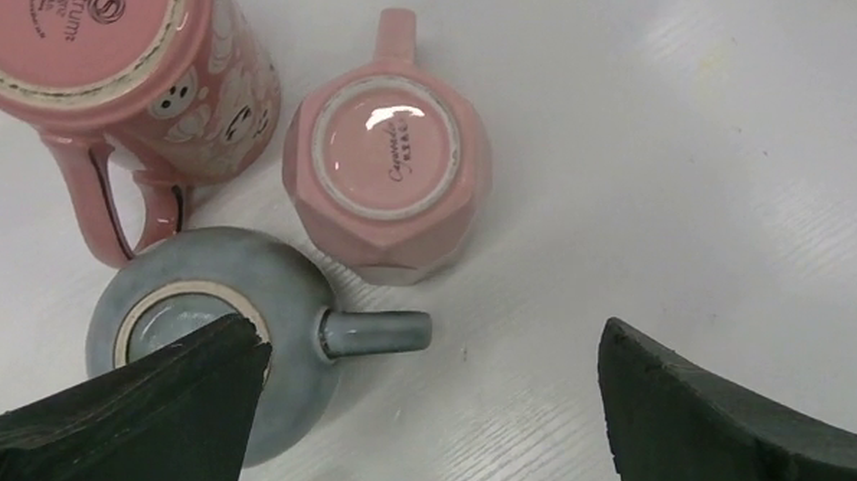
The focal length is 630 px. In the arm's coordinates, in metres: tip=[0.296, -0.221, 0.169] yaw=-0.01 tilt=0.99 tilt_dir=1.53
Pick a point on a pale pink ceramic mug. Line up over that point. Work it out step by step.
Pale pink ceramic mug: pixel (100, 41)
Going straight down, the gripper lands at: (422, 323)
Error right in the image ≈ -0.103 m
Error up in the image ≈ 0.088 m
Image right, in the arm's axes = (cos(yaw), sin(yaw)) = (cos(-0.01), sin(-0.01)) = (1.000, -0.010)
Image up, in the arm's axes = (-sin(yaw), cos(yaw)) = (0.010, 1.000)
Move = error right · image right + error up · image up = -0.103 · (1.000, -0.010) + 0.088 · (0.010, 1.000) = (-0.102, 0.089) m
New position = tip + move = (0.296, -0.221) + (-0.102, 0.089) = (0.194, -0.132) m
Distance to move = √((-0.102)² + 0.089²) = 0.135 m
Lined up to begin with (within 0.02 m)? 0.135 ≥ 0.02, so no
